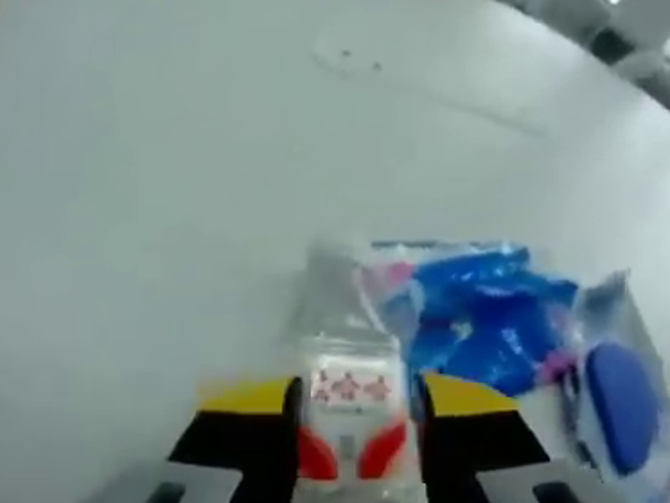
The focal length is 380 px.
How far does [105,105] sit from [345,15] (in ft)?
1.036

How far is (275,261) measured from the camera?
20.9 cm

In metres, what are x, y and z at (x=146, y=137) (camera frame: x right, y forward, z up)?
(-0.127, 0.224, 0.073)

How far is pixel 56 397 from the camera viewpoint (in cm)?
13.4

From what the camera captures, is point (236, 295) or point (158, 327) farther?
point (236, 295)

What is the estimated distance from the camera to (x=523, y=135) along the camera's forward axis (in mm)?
374

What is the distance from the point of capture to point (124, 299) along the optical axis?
0.171 metres

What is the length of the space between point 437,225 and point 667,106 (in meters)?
2.615

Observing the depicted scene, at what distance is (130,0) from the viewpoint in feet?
1.006

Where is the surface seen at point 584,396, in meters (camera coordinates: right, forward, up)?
(0.170, 0.210, -0.106)

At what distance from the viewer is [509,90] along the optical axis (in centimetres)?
42.9

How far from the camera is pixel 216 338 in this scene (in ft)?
0.581

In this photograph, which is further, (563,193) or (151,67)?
(563,193)

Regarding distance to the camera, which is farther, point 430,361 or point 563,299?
point 563,299

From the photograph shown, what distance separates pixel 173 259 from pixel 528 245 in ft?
0.842

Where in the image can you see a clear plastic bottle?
[352,342]

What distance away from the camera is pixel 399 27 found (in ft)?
1.414

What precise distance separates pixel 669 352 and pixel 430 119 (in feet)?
1.145

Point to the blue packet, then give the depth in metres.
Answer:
[484, 315], 0.203 metres
